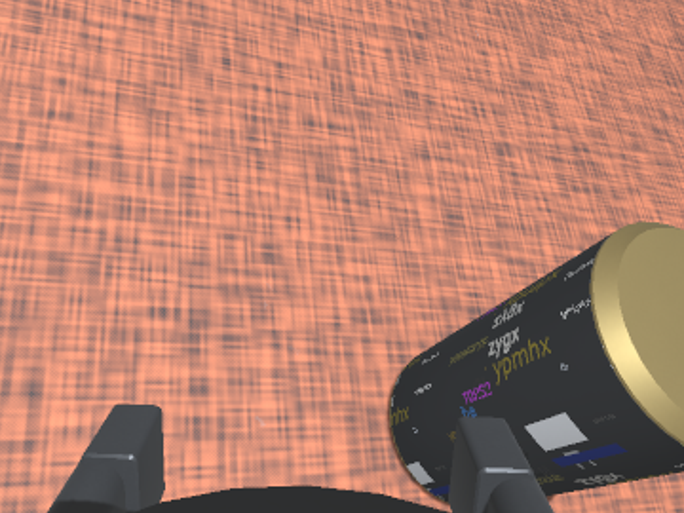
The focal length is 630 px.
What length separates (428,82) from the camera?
0.356 m

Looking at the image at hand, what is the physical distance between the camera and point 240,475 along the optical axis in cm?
22.2

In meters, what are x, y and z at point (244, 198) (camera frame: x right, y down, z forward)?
(-0.043, -0.025, 0.275)

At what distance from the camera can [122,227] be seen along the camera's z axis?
24.7 centimetres

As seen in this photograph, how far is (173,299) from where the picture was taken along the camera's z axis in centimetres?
24.2

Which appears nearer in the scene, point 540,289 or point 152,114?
point 540,289

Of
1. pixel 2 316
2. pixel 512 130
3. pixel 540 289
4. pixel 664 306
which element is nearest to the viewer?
pixel 664 306

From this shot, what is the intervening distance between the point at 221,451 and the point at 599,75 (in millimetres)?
348

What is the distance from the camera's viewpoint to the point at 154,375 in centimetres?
22.6

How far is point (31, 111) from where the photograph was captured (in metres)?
0.253

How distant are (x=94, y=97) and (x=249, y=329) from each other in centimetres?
12.1

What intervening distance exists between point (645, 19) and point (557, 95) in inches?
5.73

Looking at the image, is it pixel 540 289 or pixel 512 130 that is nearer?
pixel 540 289

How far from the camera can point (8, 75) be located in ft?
0.842

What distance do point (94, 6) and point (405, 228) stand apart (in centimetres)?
17.8

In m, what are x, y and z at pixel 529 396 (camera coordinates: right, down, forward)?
(0.053, 0.040, 0.179)

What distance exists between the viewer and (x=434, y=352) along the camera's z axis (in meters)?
0.239
